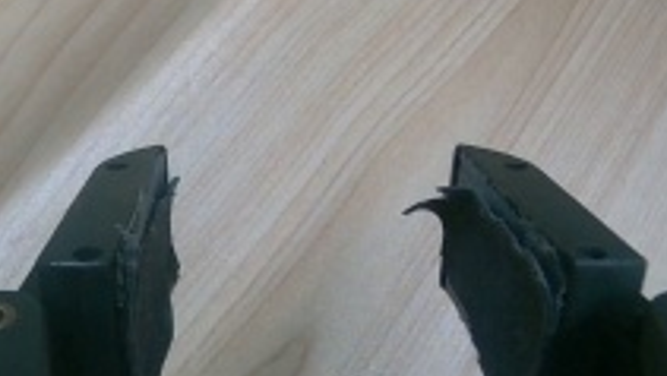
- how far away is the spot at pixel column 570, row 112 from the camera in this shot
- 18.3 centimetres
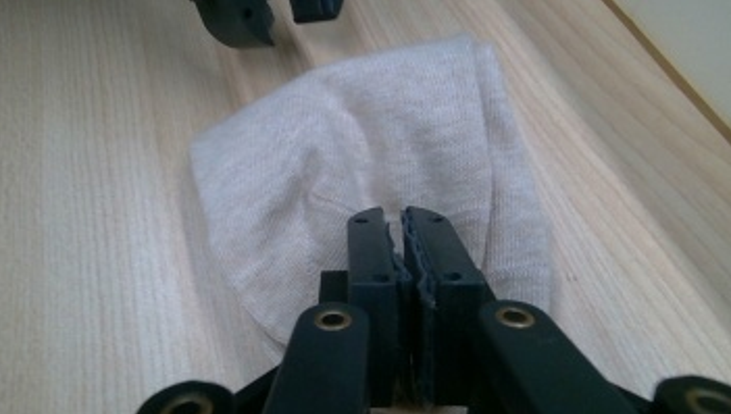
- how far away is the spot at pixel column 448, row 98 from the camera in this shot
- 10.7 centimetres
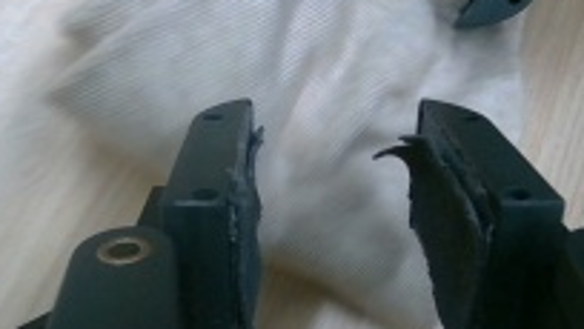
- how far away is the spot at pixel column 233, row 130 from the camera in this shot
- 8.8 centimetres
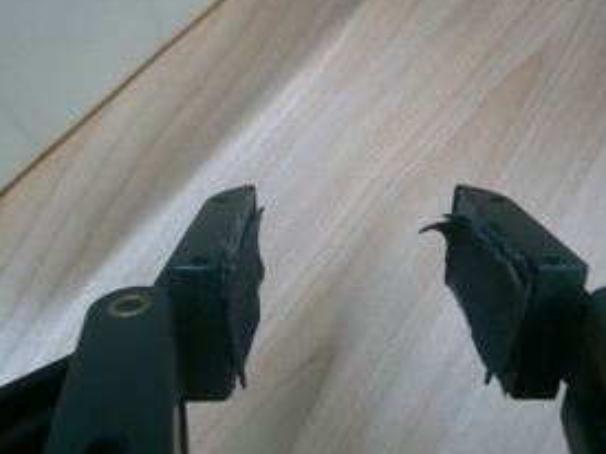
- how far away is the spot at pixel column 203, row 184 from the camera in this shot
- 16.4 centimetres
